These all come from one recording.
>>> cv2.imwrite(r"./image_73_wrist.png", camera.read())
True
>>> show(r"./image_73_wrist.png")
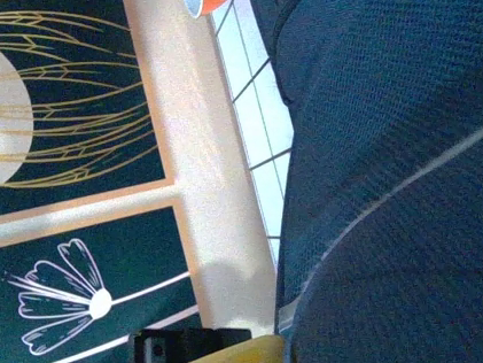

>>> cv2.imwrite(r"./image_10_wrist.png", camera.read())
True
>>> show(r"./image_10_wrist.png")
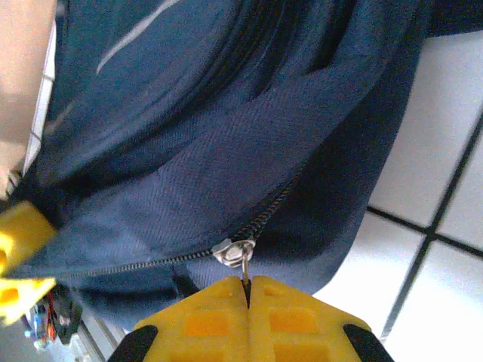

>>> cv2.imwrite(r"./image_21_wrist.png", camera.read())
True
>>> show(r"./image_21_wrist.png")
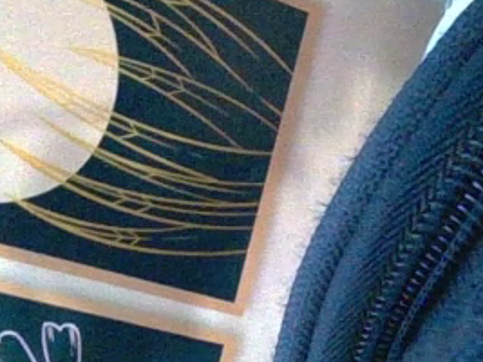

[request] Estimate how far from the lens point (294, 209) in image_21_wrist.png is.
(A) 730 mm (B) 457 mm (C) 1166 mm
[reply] A
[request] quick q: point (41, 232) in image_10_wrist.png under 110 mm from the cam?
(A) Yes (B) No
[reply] B
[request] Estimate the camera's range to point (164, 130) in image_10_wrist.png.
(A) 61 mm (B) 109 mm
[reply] B
